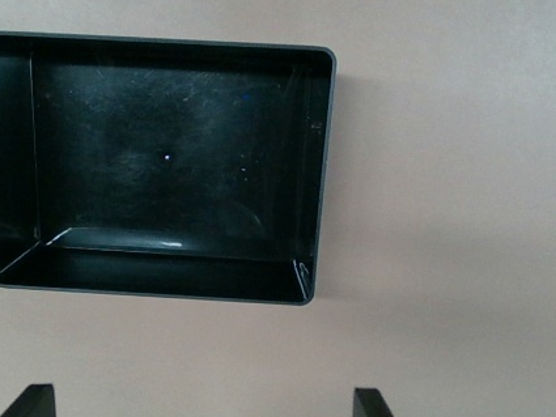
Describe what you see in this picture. An empty black bin sits on a plain beige surface, with the tips of two dark gripper fingers showing at the bottom edge.
how far forward along the gripper's axis is the black box located at [155, 276] relative to the finger tips
[m] Format: JSON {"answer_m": 0.368}
In image terms, is the black box located at [155, 276] left of the end effector? Format: JSON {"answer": true}
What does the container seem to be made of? Smooth, shiny plastic
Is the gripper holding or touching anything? No, the gripper looks open with nothing between its fingers.
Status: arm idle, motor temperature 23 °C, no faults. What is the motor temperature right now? The motor temperature is 23 °C.
